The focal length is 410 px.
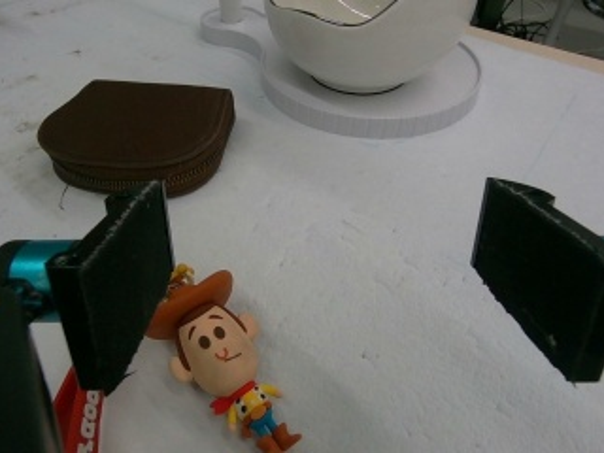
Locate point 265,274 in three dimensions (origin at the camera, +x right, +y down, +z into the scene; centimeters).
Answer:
(-1.8, 2.3, 19.7)

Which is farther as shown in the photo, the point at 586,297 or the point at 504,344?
the point at 504,344

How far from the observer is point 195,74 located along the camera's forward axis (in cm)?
33.0

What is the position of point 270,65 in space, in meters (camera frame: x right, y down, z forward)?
(-0.024, -0.123, 0.312)

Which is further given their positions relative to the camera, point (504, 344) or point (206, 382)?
point (504, 344)

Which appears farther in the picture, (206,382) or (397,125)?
(397,125)

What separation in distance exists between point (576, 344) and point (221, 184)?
19.7 cm

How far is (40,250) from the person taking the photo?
0.080 metres

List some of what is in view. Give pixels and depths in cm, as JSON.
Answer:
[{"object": "keychain", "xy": [227, 372], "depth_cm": 14.4}]

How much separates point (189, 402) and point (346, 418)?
60 mm

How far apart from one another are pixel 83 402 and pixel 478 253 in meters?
0.138

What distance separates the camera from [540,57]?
35.7cm

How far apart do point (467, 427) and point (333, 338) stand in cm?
5.9

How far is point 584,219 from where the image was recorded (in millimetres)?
224

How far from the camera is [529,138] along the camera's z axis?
0.906 ft

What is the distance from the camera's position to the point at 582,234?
79 mm

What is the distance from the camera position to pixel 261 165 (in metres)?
0.253

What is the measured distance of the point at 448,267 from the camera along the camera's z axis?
0.662ft
